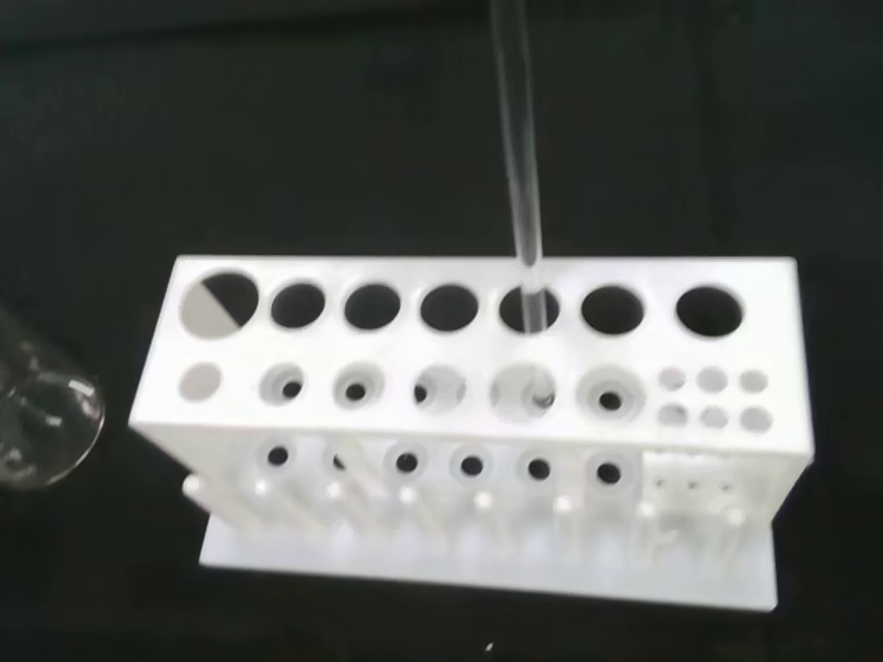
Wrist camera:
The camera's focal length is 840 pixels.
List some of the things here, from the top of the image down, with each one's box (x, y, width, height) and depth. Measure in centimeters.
1. white test tube rack: [130, 257, 683, 353], 28.3 cm
2. clear glass beaker: [0, 306, 105, 184], 37.1 cm

